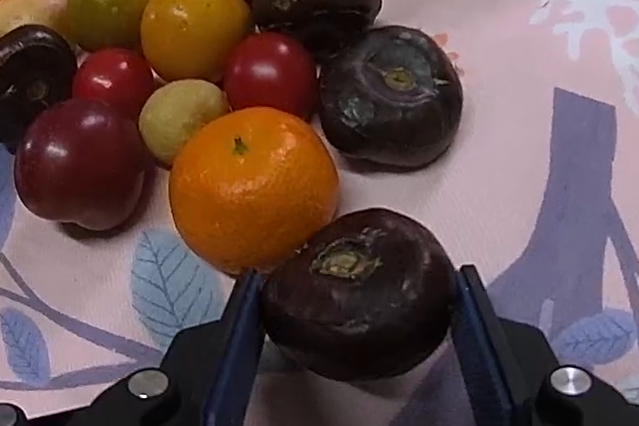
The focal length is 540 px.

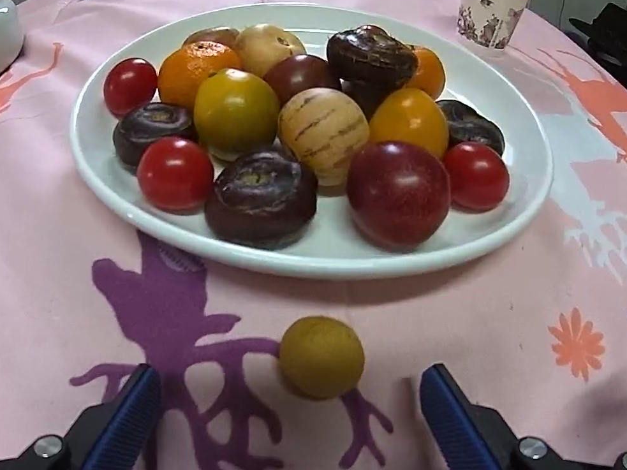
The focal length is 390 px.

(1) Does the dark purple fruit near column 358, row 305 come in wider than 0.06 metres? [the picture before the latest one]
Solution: no
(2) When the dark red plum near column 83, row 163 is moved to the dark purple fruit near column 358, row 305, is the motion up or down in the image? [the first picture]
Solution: down
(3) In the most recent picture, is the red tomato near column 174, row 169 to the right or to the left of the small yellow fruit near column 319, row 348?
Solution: left
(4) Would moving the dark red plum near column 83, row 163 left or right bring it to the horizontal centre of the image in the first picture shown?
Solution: right
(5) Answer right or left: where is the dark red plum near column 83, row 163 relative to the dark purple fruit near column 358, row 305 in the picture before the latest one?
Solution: left
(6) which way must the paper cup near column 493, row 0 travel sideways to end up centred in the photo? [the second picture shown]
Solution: left
